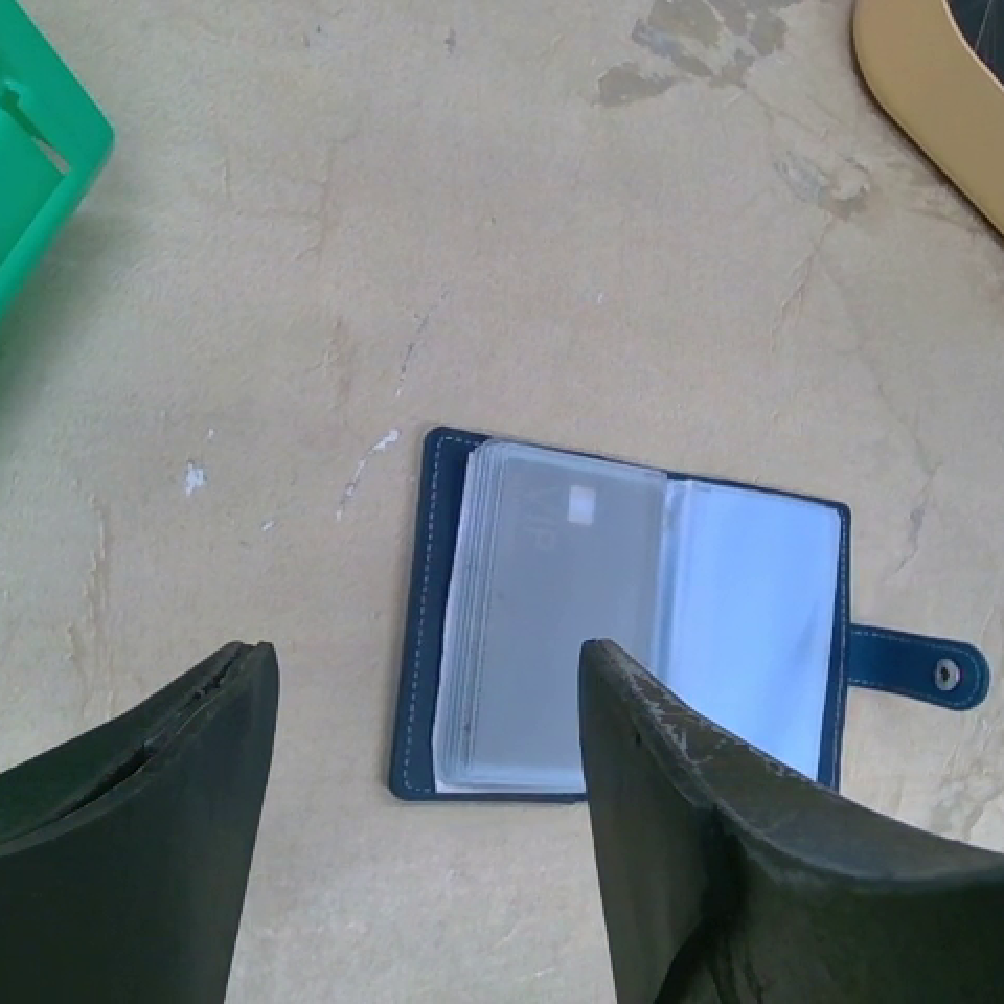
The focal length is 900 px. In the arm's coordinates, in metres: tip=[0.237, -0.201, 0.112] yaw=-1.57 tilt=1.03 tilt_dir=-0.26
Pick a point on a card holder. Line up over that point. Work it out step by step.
Card holder: pixel (768, 689)
Spot straight below the gripper: (290, 654)
Error right in the image ≈ 0.150 m
Error up in the image ≈ -0.011 m
Image right, in the arm's axes = (cos(yaw), sin(yaw)) = (cos(-1.57), sin(-1.57)) = (0.001, -1.000)
Image up, in the arm's axes = (-sin(yaw), cos(yaw)) = (1.000, 0.001)
Move = error right × image right + error up × image up = 0.150 × (0.001, -1.000) + (-0.011) × (1.000, 0.001) = (-0.011, -0.150) m
New position = tip + move = (0.237, -0.201) + (-0.011, -0.150) = (0.226, -0.351) m
Distance to move = √((-0.011)² + (-0.150)²) = 0.150 m
Already lined up (within 0.02 m)? 0.150 ≥ 0.02, so no
